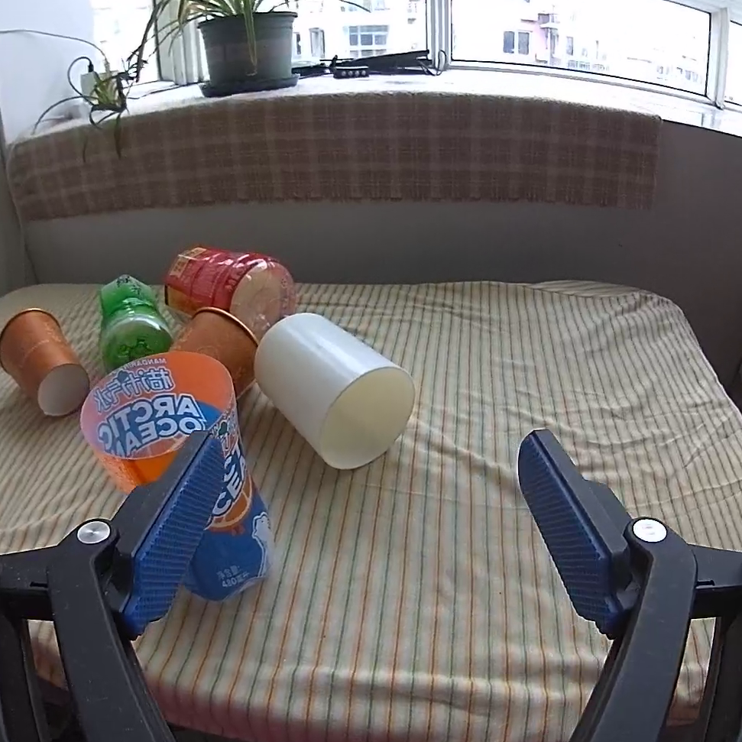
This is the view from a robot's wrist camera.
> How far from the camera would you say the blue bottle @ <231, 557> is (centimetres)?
approx. 18.7 cm
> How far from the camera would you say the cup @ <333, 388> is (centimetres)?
approx. 25.3 cm
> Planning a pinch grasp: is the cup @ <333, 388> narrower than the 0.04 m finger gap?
no
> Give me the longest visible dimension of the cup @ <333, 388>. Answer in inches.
approx. 4.3 in
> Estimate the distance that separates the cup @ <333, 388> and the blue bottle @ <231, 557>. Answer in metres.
approx. 0.106 m
